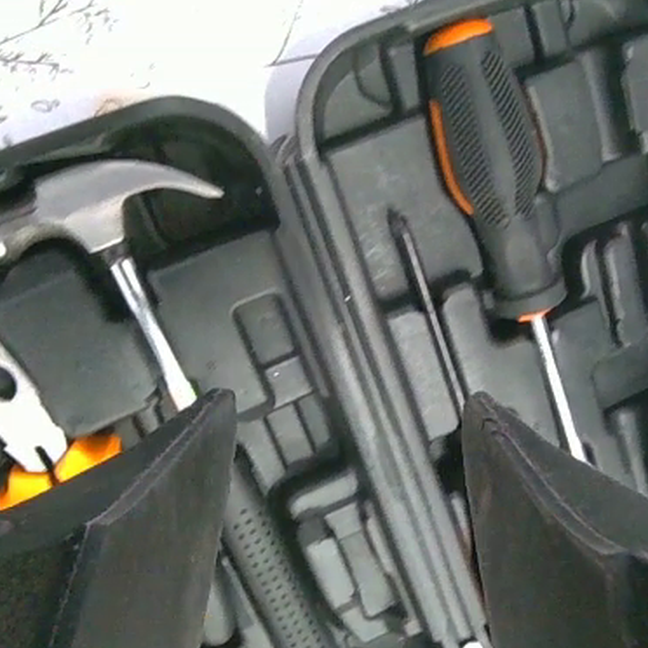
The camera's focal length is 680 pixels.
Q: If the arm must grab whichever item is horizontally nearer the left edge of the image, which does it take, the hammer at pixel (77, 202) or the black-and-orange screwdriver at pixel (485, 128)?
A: The hammer.
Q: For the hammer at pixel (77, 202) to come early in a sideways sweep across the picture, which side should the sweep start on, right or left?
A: Left.
